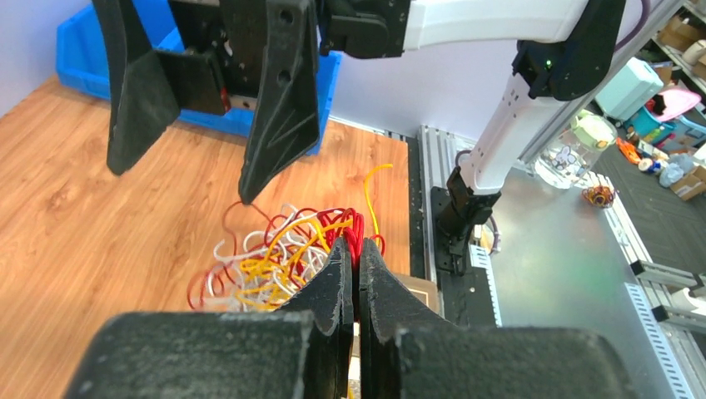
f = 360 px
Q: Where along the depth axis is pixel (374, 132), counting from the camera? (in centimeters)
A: About 88cm.
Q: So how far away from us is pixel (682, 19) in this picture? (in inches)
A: About 146in.
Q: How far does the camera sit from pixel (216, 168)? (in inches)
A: About 25in.
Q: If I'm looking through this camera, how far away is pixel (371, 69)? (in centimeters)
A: About 81cm.
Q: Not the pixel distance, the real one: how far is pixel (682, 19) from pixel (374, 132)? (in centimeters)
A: About 468cm.
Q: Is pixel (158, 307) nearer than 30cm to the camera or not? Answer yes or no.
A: No.
